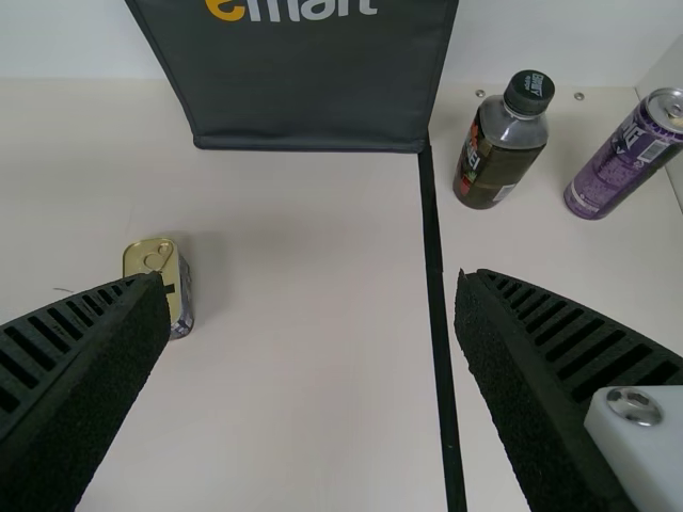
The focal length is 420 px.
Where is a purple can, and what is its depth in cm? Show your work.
Location: (624, 160)
Opposite edges: (610, 136), (654, 174)
Span in the image = √((654 − 610)² + (174 − 136)²) = 58 px
Real span ≈ 5.6 cm
Distance = focal length × real span ÷ span in the image = 420 × 5.6 ÷ 58 = 40.6 cm
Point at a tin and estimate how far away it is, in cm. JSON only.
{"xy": [177, 264], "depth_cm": 42.9}
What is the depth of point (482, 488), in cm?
38.3
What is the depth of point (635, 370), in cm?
7.2
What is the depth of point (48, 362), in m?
0.08
